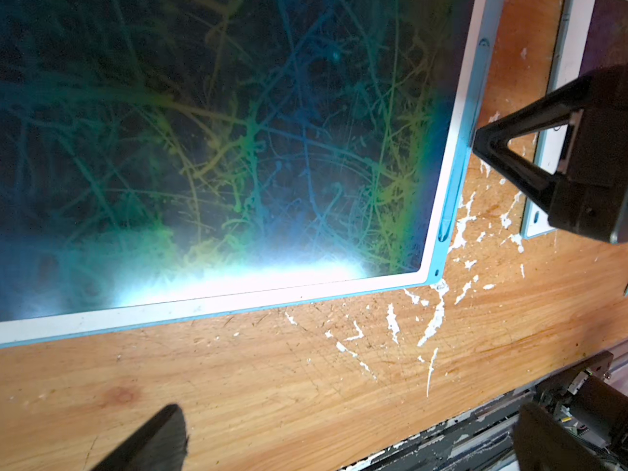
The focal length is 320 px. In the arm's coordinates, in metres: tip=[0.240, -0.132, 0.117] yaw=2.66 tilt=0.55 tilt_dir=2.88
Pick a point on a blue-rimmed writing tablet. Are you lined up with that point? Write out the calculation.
Blue-rimmed writing tablet: at (183, 132)
Going straight down, the gripper lands at: (253, 281)
Error right in the image ≈ -0.023 m
Error up in the image ≈ 0.072 m
Image right, in the arm's axes = (cos(yaw), sin(yaw)) = (cos(2.66), sin(2.66)) = (-0.886, 0.463)
Image up, in the arm's axes = (-sin(yaw), cos(yaw)) = (-0.463, -0.886)
Move = error right * image right + error up * image up = -0.023 * (-0.886, 0.463) + 0.072 * (-0.463, -0.886) = (-0.013, -0.074) m
Target = tip + move = (0.240, -0.132) + (-0.013, -0.074) = (0.227, -0.206) m
Length of the move = sqrt((-0.013)^2 + (-0.074)^2) = 0.075 m
Lined up (within 0.02 m)? 0.075 >= 0.02, so no
